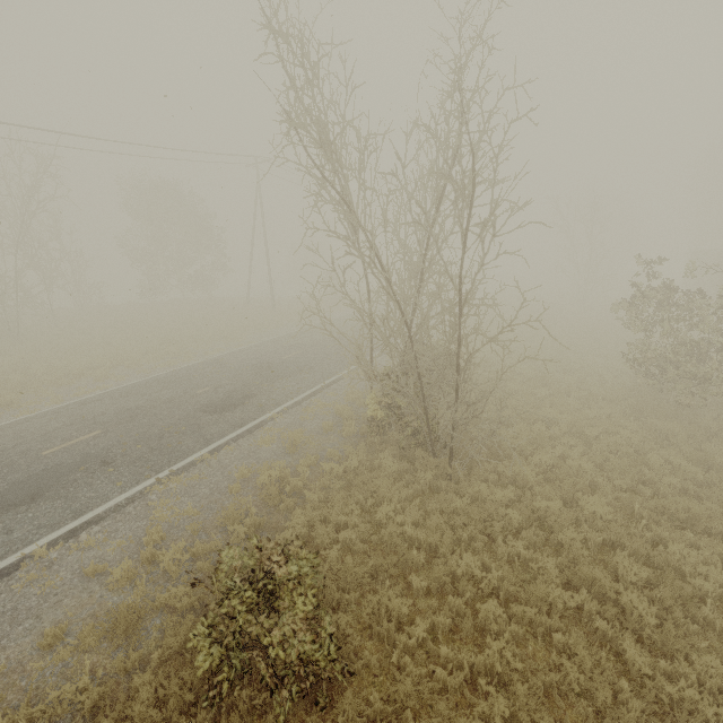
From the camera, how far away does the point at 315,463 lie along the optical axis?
10.3m

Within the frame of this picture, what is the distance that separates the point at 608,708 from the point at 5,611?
9.79 metres

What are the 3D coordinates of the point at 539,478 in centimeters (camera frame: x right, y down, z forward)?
(475, 312, 966)

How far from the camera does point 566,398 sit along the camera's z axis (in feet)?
48.3

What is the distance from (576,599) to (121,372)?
19295 millimetres

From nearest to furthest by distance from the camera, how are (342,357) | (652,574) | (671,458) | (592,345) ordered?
(652,574), (671,458), (342,357), (592,345)

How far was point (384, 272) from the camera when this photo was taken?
8.05 meters

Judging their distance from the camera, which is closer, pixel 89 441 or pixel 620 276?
pixel 89 441

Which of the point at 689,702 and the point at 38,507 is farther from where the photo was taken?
the point at 38,507

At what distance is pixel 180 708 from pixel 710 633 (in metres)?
8.56

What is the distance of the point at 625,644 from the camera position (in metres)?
5.60

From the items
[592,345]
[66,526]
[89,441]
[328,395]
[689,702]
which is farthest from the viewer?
[592,345]

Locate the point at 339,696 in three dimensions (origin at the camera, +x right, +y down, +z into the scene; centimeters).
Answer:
(-32, 491, 530)

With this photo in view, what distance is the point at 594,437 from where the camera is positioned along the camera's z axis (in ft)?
37.3

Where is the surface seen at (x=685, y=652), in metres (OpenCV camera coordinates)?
(4.94, 4.44, 5.52)

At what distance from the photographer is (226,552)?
5176 millimetres

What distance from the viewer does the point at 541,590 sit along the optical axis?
6340 mm

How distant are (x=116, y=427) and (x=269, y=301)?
85.2 ft

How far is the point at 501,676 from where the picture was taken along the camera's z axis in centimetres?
541

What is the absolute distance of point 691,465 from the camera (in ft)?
33.9

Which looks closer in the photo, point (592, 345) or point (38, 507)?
point (38, 507)
